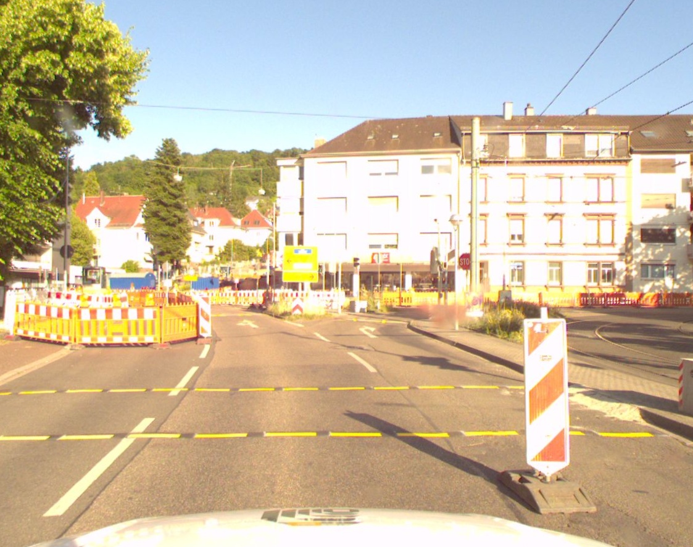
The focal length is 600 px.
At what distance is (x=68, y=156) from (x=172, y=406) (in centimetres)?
2126

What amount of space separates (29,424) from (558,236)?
47.0 m

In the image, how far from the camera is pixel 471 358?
12.7 meters

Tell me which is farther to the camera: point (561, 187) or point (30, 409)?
point (561, 187)

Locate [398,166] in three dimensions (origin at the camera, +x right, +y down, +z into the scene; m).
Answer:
(4.02, -8.58, 49.26)

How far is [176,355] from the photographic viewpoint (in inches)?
514

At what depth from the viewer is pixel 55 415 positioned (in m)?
6.94

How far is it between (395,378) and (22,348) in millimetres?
9679

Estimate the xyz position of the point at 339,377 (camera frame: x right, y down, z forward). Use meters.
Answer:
(-0.15, 1.70, 9.90)

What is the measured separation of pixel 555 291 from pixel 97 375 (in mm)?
43446

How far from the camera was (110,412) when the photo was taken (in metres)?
7.16

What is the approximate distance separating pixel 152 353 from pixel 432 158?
38.8m

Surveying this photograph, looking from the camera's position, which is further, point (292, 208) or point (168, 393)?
point (292, 208)

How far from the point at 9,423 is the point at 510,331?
13.7m

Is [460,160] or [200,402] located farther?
[460,160]

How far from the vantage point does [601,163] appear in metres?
48.7

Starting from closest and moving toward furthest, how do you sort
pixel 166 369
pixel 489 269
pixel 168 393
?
pixel 168 393 < pixel 166 369 < pixel 489 269

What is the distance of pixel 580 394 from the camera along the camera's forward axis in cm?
843

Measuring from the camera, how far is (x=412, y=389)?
8.78m

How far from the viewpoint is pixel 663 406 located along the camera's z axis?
24.2 ft

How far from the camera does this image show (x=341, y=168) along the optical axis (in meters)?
49.9

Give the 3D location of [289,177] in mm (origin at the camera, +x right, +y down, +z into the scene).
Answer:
(-5112, -8095, 51264)

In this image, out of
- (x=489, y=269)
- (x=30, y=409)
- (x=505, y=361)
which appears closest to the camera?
(x=30, y=409)
